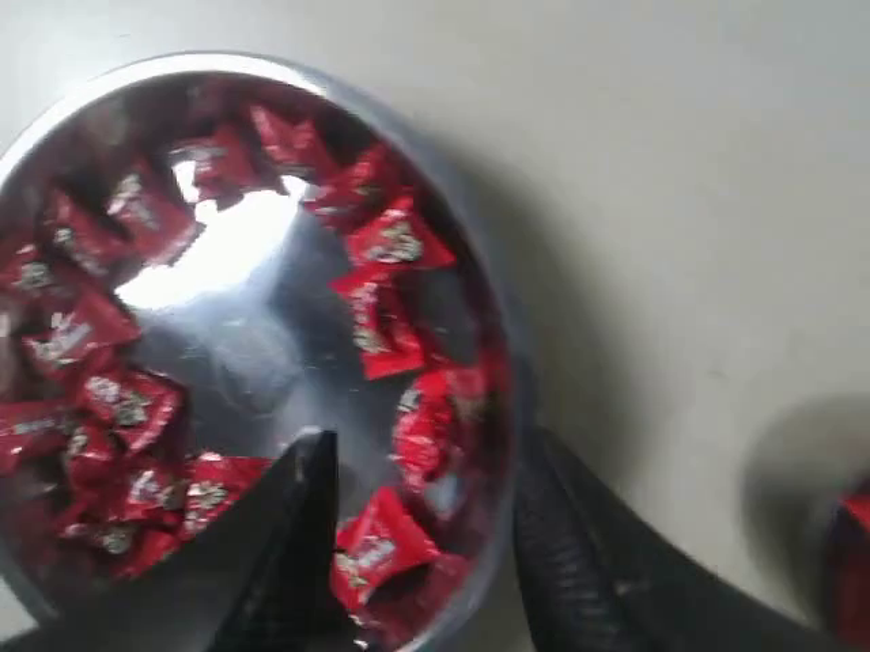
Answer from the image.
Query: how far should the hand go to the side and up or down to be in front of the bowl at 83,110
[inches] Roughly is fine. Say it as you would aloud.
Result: Left: five inches and up: two inches.
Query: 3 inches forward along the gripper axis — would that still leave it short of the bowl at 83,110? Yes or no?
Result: Yes.
